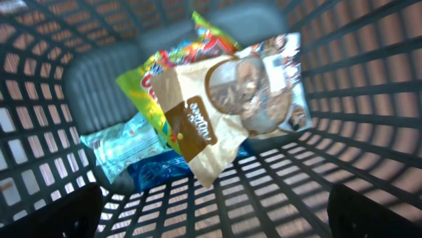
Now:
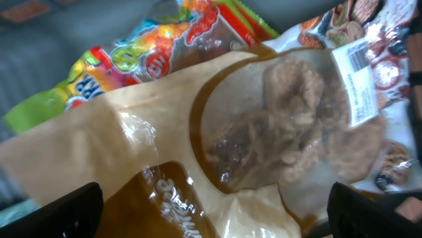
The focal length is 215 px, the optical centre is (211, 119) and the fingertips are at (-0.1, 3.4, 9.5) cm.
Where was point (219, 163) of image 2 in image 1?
[215, 100]
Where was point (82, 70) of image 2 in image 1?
[153, 60]
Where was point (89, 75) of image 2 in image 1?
[157, 62]
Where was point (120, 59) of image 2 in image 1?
[172, 56]
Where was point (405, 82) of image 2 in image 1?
[299, 74]
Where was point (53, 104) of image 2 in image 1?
[137, 75]
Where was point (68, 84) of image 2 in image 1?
[146, 66]
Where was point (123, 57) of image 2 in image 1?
[174, 55]
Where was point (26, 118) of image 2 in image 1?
[125, 82]
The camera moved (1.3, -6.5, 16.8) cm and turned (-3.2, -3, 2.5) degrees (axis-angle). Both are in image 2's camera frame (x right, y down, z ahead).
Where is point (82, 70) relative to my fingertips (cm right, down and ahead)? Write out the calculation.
Match in image 1: (153, 60)
Lens distortion: small
With the camera's turn undone = (153, 60) rotated by (3.2, 3, -2.5) degrees = (161, 50)
Disparity in x = 161 - 82 = 79 px
Pixels from centre = 161 - 211 = -50 px
Depth = (focal length * move right - pixels from centre * move ahead) / disparity = (215 * 1.3 - (-50) * 16.8) / 79 = (279.5 - (-840)) / 79 = 1119.5 / 79 = 14.2 cm
Right of the camera: about -8.7 cm
Down from the camera: about -3.3 cm
From the fingertips = (right, down, depth) - fingertips = (-8.7, -3.3, 14.2) - (-0.1, 3.4, 9.5) = (-8.6, -6.7, 4.7) cm
Is that point where the fingertips would close? no
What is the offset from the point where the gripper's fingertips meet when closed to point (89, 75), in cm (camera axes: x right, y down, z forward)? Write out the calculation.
Match in image 1: (157, 62)
Lens distortion: small
With the camera's turn undone = (157, 62) rotated by (3.2, 3, -2.5) degrees = (165, 52)
Disparity in x = 165 - 89 = 76 px
Pixels from centre = 165 - 211 = -46 px
Depth = (focal length * move right - pixels from centre * move ahead) / disparity = (215 * 1.3 - (-46) * 16.8) / 76 = (279.5 - (-772.8)) / 76 = 1052.3 / 76 = 13.8 cm
Right of the camera = (x - centre x) * depth / focal length = (89 - 211) * 13.8 / 215 = -7.8 cm
Down from the camera = (y - centre y) * depth / focal length = (75 - 119) * 13.8 / 215 = -2.8 cm
From the fingertips = (right, down, depth) - fingertips = (-7.8, -2.8, 13.8) - (-0.1, 3.4, 9.5) = (-7.7, -6.2, 4.3) cm
Is that point where the fingertips would close? no
